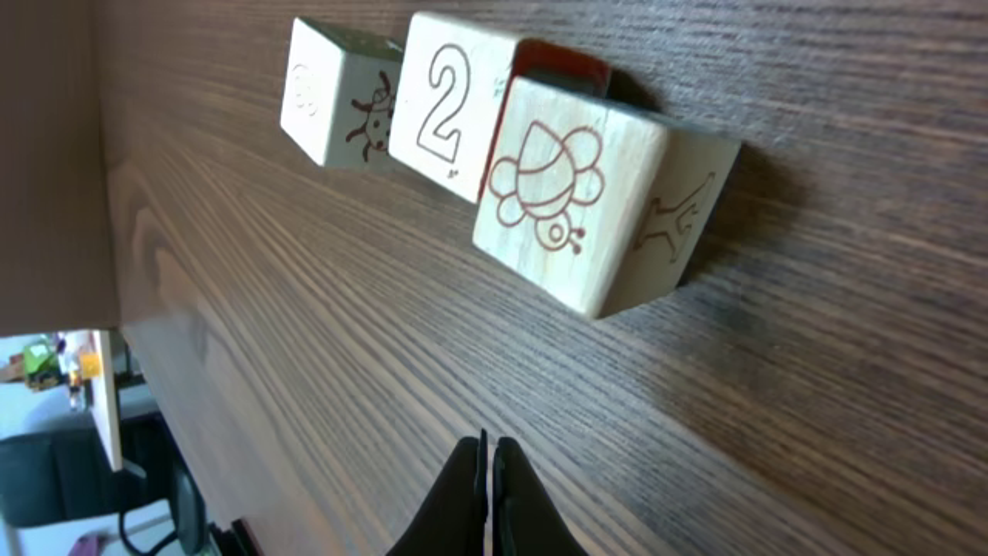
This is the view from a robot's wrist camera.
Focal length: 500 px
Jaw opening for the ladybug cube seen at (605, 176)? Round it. Around 4 centimeters across.
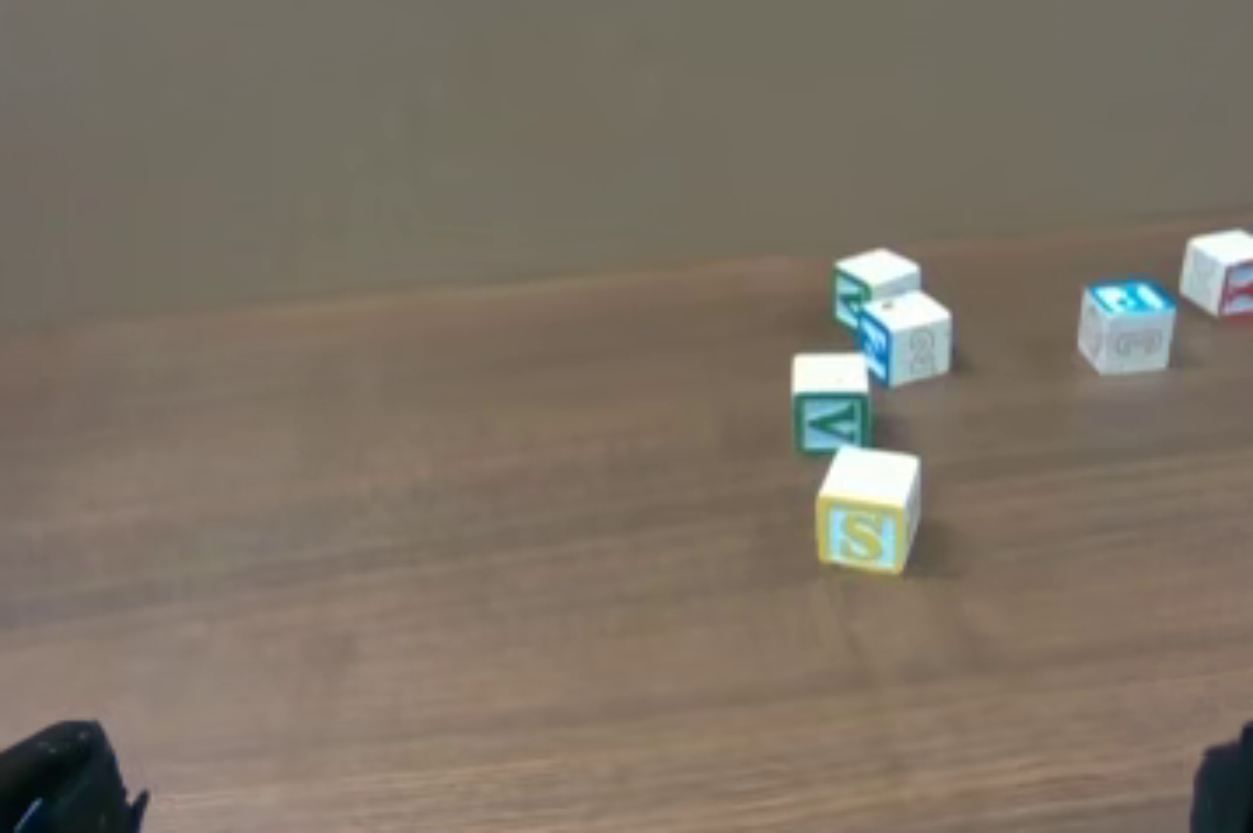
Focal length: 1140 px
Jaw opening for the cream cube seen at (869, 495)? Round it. Around 3 centimeters across.
